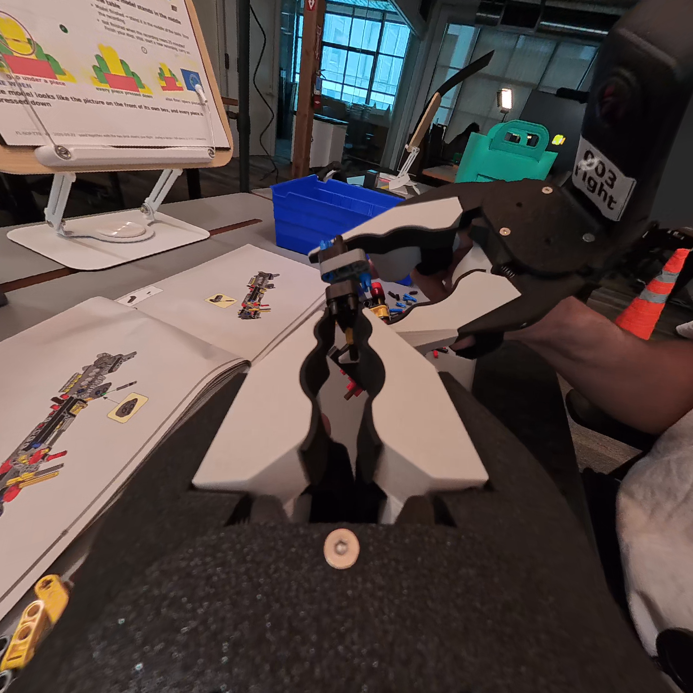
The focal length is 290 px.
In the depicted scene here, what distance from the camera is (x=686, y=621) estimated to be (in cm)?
18.3

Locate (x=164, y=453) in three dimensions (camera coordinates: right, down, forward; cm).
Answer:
(-4.4, 2.6, 7.0)

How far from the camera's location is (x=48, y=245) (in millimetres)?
399

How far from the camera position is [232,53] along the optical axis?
393.9 cm

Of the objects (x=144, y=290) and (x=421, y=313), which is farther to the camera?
(x=144, y=290)

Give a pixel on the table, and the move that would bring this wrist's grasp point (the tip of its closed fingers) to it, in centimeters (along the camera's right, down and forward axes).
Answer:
(232, 210), offset (-26.3, -30.0, 51.9)

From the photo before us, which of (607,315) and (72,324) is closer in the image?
(72,324)

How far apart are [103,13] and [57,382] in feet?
1.362

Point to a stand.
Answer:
(129, 156)

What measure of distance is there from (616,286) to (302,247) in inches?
166.23

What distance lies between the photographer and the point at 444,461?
0.224 ft

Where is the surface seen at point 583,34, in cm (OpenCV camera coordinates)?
(369.8, -486.2, 453.0)

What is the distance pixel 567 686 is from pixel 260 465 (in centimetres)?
5.9

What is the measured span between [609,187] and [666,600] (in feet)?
0.885

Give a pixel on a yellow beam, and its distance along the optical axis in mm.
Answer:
(35, 618), 139 mm

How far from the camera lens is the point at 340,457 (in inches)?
9.50

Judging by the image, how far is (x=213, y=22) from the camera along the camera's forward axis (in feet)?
11.812

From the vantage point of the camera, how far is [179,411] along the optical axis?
0.715 ft

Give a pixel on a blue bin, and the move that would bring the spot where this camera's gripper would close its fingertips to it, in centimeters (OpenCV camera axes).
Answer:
(322, 213), offset (-4.0, -20.9, 33.8)

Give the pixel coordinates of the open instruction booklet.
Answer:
(150,356)

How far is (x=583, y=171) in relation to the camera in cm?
15.5

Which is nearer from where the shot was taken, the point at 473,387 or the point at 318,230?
the point at 473,387
